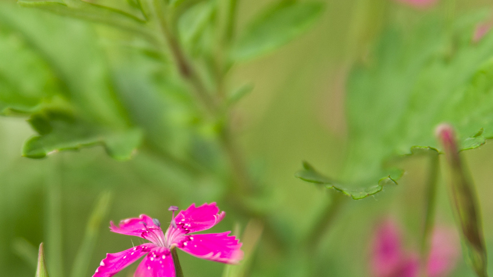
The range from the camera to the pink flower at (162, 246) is 103 millimetres.
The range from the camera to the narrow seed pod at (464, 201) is 96 millimetres.
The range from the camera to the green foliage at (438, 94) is 119 millimetres.
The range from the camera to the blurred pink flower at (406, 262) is 153 millimetres.
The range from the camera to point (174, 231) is 104 millimetres.
